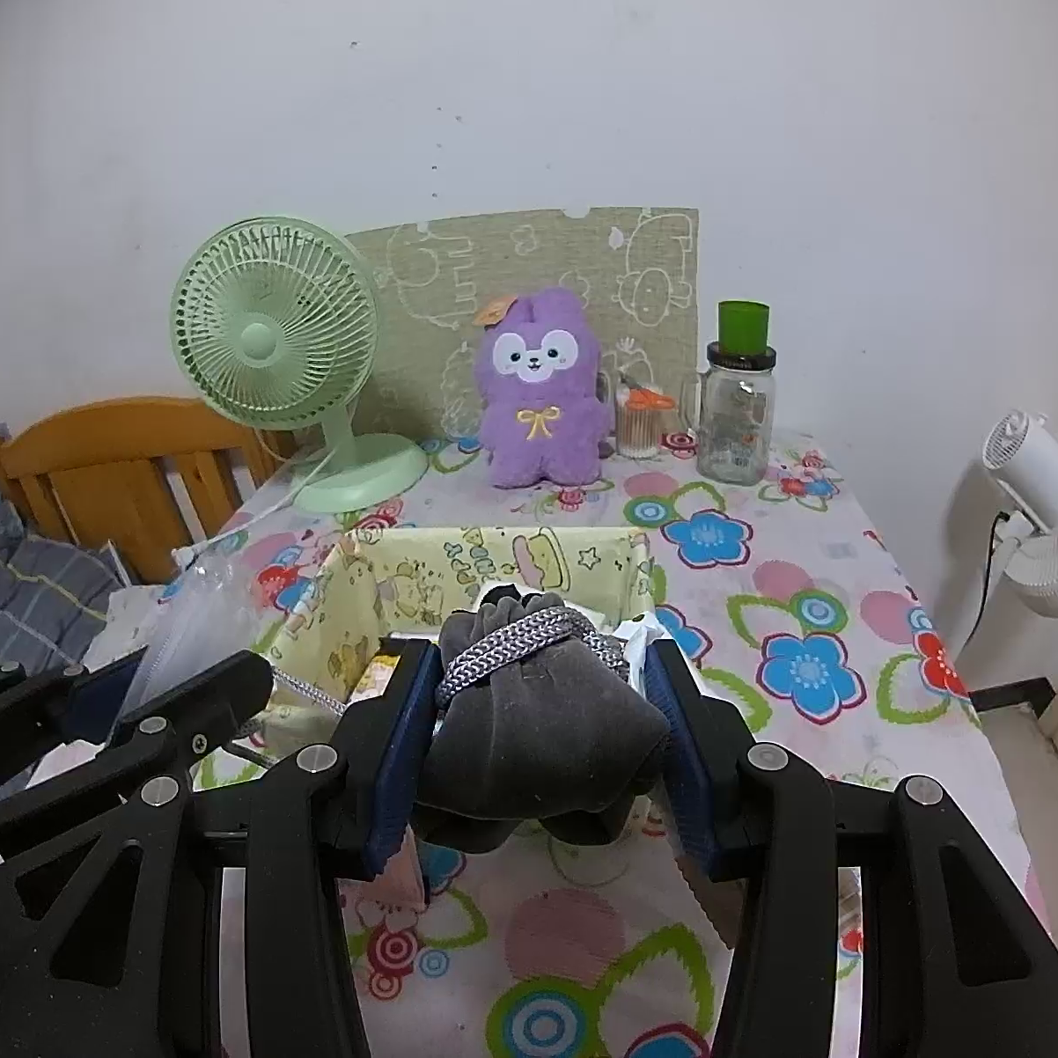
The true width of the purple plush toy near 547,420 is 12.2 cm.
Straight-line distance, the grey drawstring pouch near 552,742 to the purple plush toy near 547,420: 47.1 cm.
The table fan near 273,320 has a depth from the camera of 41.0 cm.
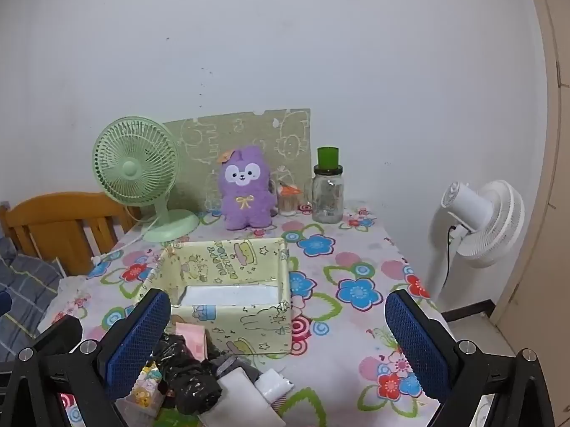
Straight-line distance, the purple plush toy near 248,204 to the yellow cartoon-print box near 255,328: 38.3 cm.
The purple plush toy near 248,204 has a depth from the camera of 62.5 cm.
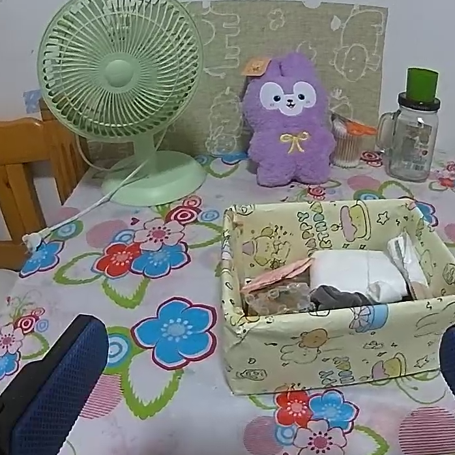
Straight-line distance, the white cloth near 351,270 to the purple plush toy near 286,102: 33.8 cm.
The white cloth near 351,270 has a depth from the camera of 36.2 cm.
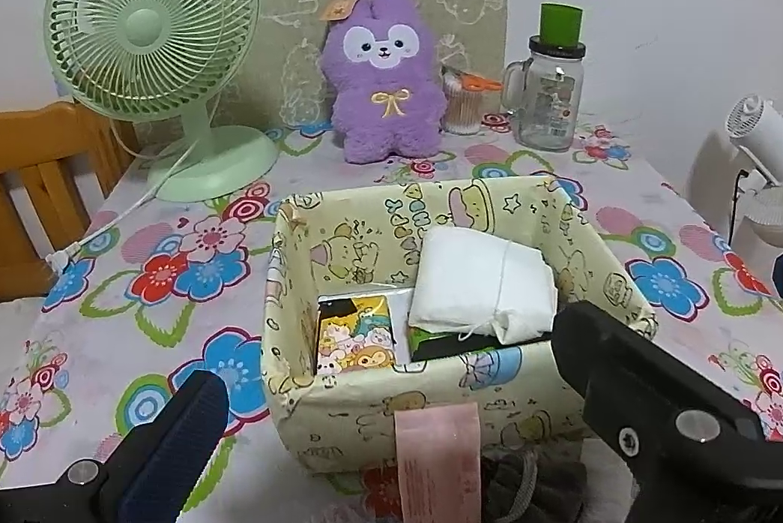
Straight-line distance, the pink packet near 437,441 to the yellow patterned fabric box near 337,241: 16.2 cm.
The yellow patterned fabric box near 337,241 has a depth from the camera of 31.5 cm.
